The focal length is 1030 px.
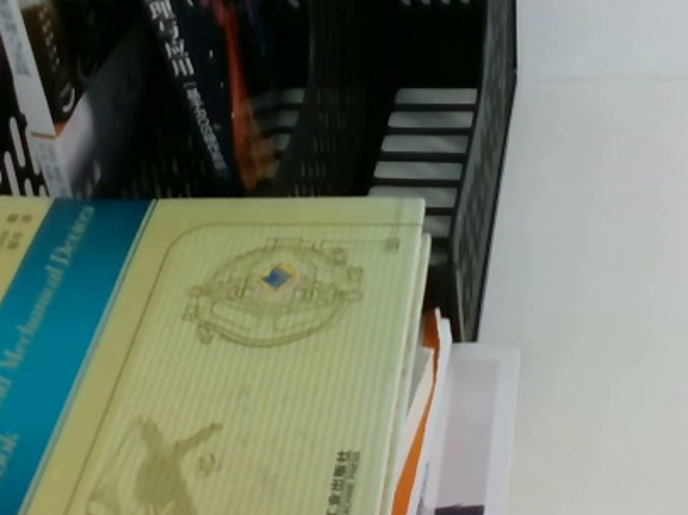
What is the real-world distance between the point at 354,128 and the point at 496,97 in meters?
0.080

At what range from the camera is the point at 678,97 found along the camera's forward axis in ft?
2.001

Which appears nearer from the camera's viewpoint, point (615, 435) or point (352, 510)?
point (352, 510)

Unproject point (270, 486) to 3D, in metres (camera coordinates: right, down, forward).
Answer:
(-0.023, 0.071, 0.318)

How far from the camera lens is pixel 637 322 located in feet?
1.626

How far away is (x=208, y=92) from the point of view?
0.477 meters

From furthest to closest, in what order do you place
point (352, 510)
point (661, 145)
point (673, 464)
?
point (661, 145) > point (673, 464) > point (352, 510)

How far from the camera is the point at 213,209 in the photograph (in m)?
0.416

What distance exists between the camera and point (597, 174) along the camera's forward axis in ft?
1.886

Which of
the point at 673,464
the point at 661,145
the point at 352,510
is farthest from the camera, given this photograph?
the point at 661,145

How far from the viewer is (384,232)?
0.392 meters

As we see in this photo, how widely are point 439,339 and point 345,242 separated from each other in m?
0.054

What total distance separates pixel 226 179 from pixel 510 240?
156 mm

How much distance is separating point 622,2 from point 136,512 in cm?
42.3

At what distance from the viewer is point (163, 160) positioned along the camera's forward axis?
529mm

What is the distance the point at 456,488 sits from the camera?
39.5 centimetres

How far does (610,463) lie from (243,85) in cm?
26.4

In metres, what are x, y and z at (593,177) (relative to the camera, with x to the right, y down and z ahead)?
(0.139, -0.044, 0.573)

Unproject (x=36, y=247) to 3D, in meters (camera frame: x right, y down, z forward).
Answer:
(-0.122, -0.004, 0.416)

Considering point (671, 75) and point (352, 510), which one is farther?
point (671, 75)

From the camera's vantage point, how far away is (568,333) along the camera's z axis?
49.7cm

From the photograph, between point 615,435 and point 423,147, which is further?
point 423,147

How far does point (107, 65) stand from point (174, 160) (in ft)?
0.186
